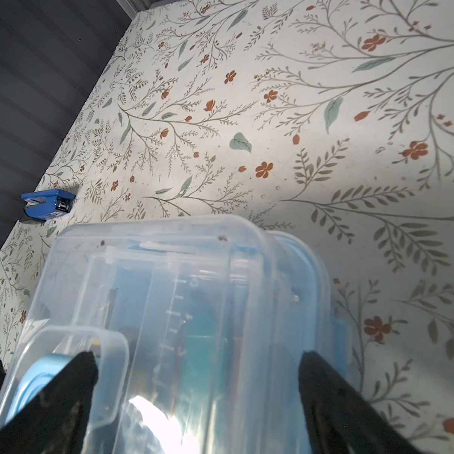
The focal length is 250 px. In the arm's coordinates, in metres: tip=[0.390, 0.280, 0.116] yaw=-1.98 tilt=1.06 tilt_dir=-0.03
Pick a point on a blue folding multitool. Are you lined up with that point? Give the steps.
Blue folding multitool: pixel (49, 205)
Going straight down, the gripper lands at: (283, 363)
Gap right in the picture ≈ -0.359 m
Gap up in the picture ≈ 0.230 m
Picture right, in the arm's axes = (cos(yaw), sin(yaw)) = (cos(-1.98), sin(-1.98)) = (-0.398, -0.917)
Picture up, in the arm's axes = (-sin(yaw), cos(yaw)) = (0.917, -0.398)
Move = gap right × picture right + gap up × picture up = -0.359 × (-0.398, -0.917) + 0.230 × (0.917, -0.398) = (0.354, 0.238) m
New position = tip + move = (0.390, 0.280) + (0.354, 0.238) = (0.744, 0.518) m
Distance to move = √(0.354² + 0.238²) = 0.427 m
Lined up (within 0.02 m)? 0.427 ≥ 0.02, so no
